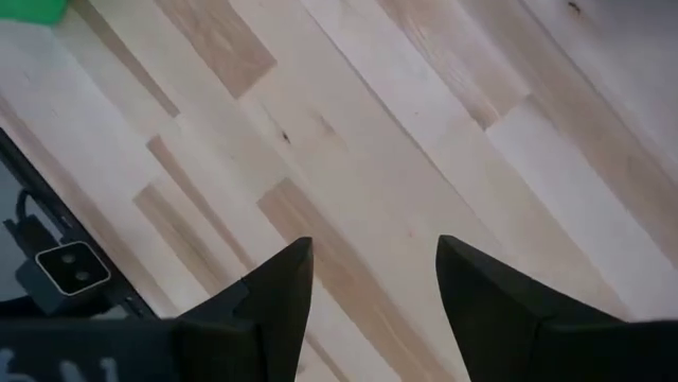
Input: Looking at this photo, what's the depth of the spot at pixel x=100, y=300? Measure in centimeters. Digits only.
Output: 29.9
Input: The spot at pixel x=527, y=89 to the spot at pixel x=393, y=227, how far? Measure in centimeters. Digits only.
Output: 14.8
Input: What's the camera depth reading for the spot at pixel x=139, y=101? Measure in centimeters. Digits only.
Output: 29.8
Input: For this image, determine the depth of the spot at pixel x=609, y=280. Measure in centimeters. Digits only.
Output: 26.8
